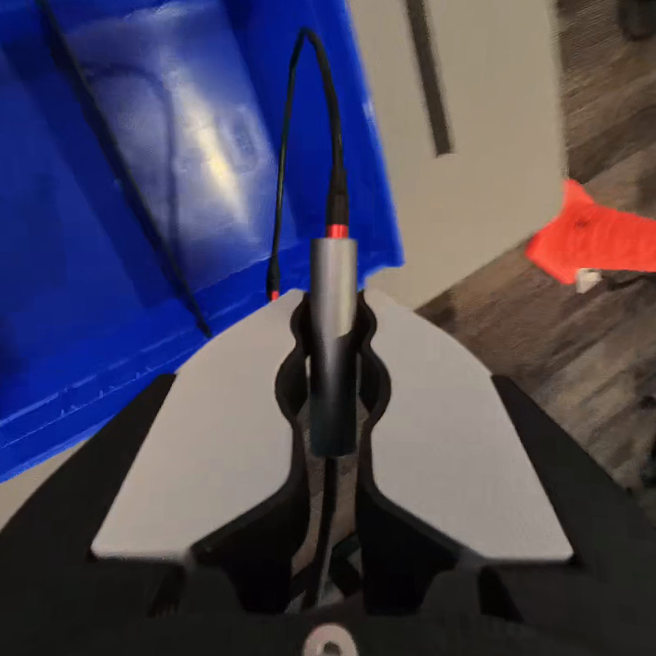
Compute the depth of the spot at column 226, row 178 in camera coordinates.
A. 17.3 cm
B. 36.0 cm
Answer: B.
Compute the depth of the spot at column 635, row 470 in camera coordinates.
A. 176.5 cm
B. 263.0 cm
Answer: B.
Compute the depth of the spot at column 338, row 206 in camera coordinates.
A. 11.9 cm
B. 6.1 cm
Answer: A.
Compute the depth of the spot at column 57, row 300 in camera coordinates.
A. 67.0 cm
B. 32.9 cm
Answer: B.
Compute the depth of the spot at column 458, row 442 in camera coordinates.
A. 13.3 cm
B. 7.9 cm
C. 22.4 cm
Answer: B.
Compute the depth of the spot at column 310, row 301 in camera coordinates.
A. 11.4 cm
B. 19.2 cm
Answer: A.
